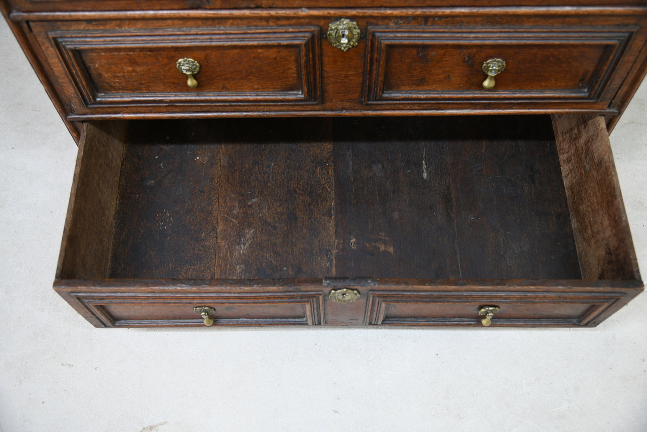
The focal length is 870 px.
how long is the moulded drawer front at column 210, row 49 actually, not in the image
1.2 feet.
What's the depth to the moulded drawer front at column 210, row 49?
4.0 feet.
